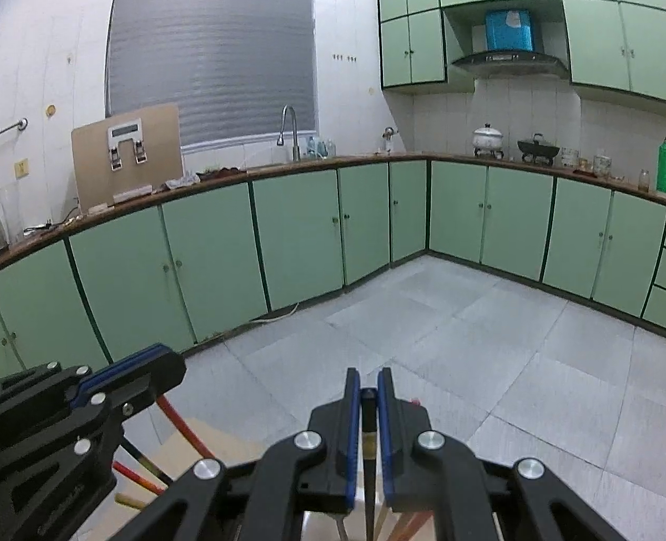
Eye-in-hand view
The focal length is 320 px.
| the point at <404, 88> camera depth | 2.34m |
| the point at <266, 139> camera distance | 1.98m |
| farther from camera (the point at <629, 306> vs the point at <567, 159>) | the point at <567, 159> |
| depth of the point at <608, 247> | 1.33m |
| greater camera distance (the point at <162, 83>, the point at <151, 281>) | the point at <162, 83> |
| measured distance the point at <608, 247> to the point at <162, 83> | 2.71m |
